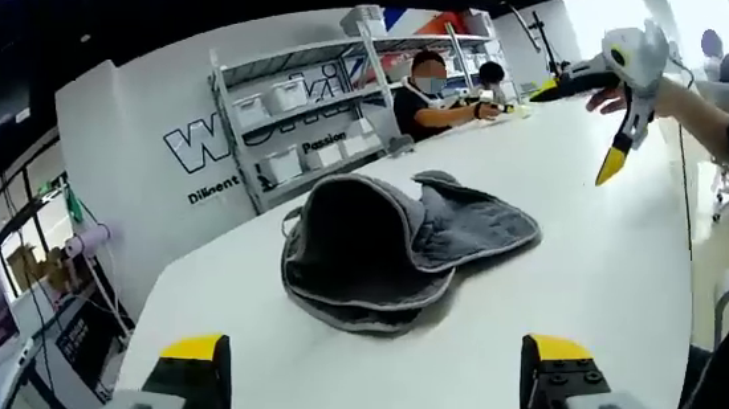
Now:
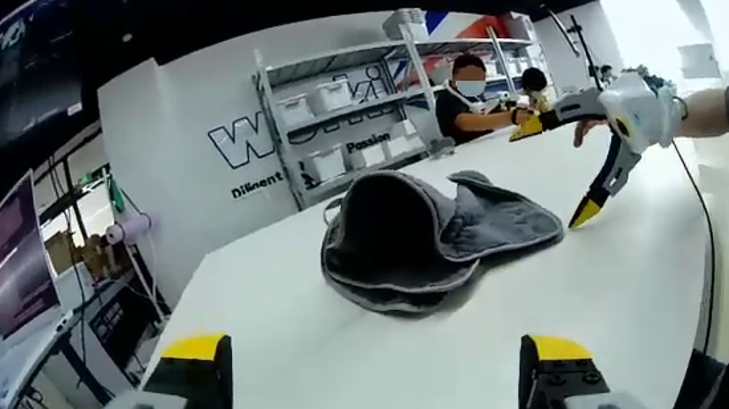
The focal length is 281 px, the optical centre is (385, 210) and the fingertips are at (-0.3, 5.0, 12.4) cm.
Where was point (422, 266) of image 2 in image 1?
[393, 279]
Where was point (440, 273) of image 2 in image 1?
[413, 286]
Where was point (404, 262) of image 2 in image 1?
[374, 275]
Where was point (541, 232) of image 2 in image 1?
[518, 235]
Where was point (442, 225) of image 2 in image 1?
[412, 232]
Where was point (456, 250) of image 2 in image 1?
[428, 259]
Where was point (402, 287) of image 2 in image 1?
[372, 304]
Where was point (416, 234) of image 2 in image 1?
[386, 244]
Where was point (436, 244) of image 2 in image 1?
[408, 253]
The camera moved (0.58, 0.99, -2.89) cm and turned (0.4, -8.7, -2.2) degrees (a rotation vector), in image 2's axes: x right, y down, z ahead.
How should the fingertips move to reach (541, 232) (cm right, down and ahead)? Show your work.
In image 1: (518, 235)
Lens distortion: too large to triangulate
Estimated depth ≈ 30.4 cm
Right of the camera ≈ 19.2 cm
Down from the camera ≈ 2.7 cm
From the fingertips = (right, down, depth) − fingertips = (19.2, 2.7, 30.4) − (-0.3, 5.0, 12.4) = (19.5, -2.3, 18.0) cm
Would the fingertips close on that exact spot? no
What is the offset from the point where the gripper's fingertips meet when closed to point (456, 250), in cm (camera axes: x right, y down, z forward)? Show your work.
In image 1: (428, 259)
Lens distortion: too large to triangulate
Estimated depth ≈ 30.9 cm
Right of the camera ≈ 8.1 cm
Down from the camera ≈ 4.6 cm
From the fingertips = (right, down, depth) − fingertips = (8.1, 4.6, 30.9) − (-0.3, 5.0, 12.4) = (8.4, -0.4, 18.5) cm
Would the fingertips close on that exact spot? no
